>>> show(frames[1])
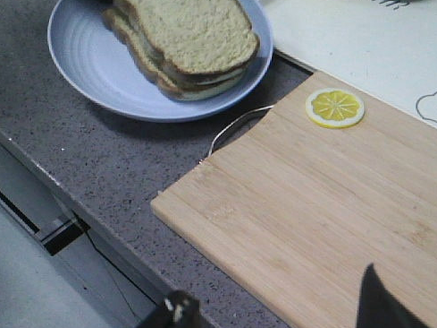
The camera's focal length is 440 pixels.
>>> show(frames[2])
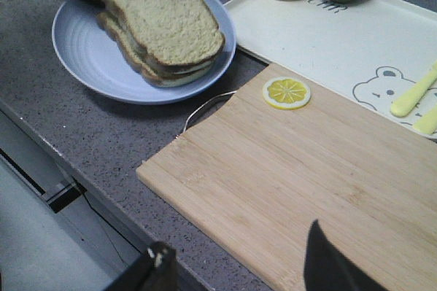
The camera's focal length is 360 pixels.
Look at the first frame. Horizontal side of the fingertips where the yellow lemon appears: right
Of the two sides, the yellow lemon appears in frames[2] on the right.
